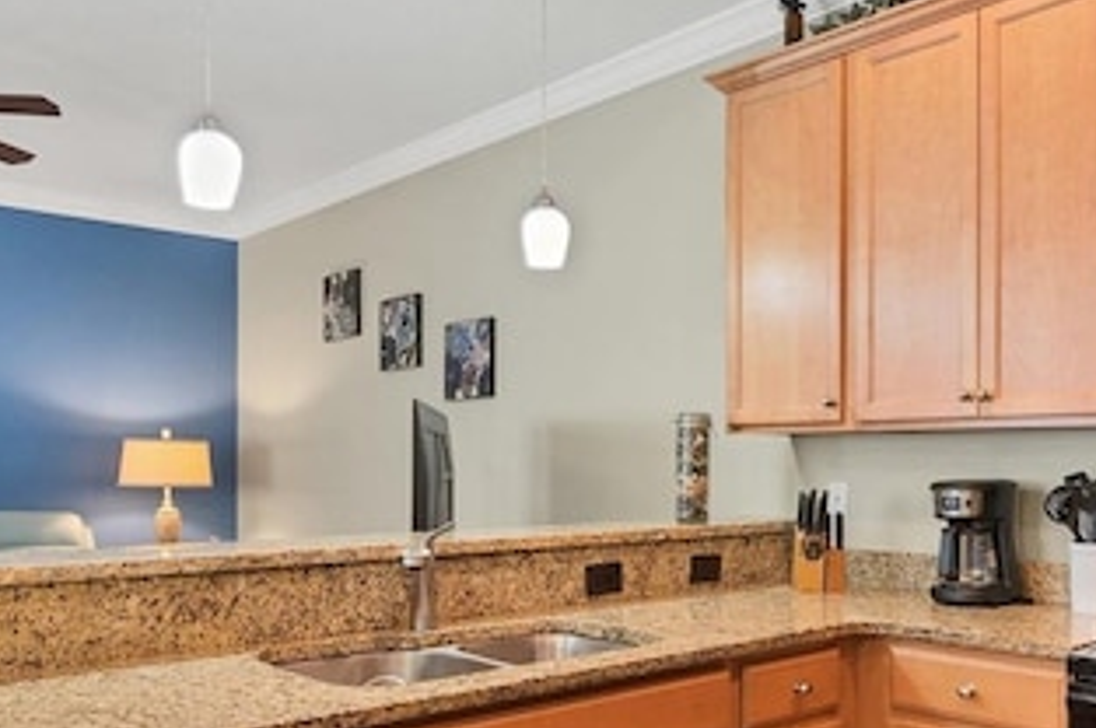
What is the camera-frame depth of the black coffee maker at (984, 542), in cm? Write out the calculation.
Edges: (977, 479), (977, 606)
Physical size across the view ≈ 32.7 cm
Size in the image = 606 − 479 = 127 px
Focal length ≈ 1070 px
Depth = focal length × physical size ÷ size in the image = 1070 × 32.7 ÷ 127 = 275.5 cm
